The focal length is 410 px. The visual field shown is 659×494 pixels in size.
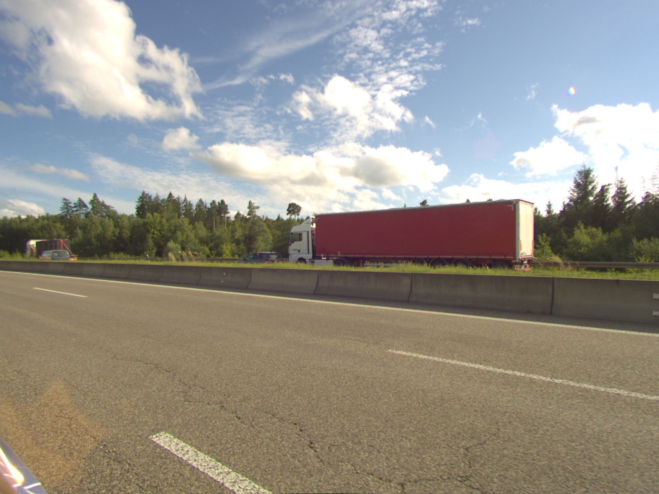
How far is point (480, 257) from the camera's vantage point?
70.4ft

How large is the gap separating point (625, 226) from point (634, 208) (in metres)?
13.8

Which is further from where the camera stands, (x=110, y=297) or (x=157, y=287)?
(x=157, y=287)

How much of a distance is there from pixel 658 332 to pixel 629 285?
1.34 meters

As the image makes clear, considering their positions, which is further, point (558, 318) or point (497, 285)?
point (497, 285)

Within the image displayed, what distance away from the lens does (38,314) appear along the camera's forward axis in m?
9.99

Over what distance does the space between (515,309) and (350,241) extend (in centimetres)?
1792

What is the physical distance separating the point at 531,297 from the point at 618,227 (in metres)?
56.1

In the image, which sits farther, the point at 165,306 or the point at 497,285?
the point at 165,306

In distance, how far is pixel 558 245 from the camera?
19.1m

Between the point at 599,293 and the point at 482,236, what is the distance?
43.3ft

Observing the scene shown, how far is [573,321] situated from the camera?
817cm

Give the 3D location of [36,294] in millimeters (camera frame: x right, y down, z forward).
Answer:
(-10649, 1697, 14852)

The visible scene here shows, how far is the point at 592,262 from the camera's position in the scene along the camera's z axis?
2384 centimetres

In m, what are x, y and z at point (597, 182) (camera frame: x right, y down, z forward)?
(44.97, -10.52, 69.32)

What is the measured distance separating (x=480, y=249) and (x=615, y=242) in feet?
151

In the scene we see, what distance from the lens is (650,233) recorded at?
51.7 metres

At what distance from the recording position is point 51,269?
31006 millimetres

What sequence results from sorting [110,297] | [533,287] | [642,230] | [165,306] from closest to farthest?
[533,287] → [165,306] → [110,297] → [642,230]

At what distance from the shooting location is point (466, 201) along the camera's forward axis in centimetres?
2182

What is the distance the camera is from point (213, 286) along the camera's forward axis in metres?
17.1

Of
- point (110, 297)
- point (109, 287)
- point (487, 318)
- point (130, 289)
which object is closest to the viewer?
point (487, 318)

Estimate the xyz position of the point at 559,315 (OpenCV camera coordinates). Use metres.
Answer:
(4.87, 1.41, 8.74)
